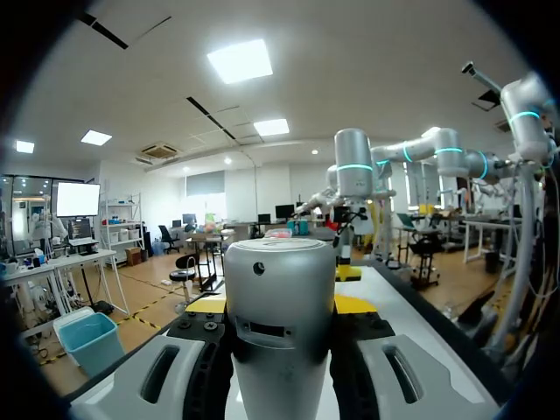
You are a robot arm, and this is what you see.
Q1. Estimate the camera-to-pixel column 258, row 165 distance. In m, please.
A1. around 5.35 m

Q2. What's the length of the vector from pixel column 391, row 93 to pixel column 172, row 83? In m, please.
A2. around 2.91 m

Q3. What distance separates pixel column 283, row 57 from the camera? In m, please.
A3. around 1.42 m

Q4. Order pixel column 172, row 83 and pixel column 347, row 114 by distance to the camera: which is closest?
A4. pixel column 172, row 83

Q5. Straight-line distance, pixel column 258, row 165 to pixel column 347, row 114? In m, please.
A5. around 3.23 m

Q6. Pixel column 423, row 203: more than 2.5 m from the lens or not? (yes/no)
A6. yes

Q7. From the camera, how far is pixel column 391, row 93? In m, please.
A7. around 1.89 m

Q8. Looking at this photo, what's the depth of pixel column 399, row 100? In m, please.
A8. around 2.02 m

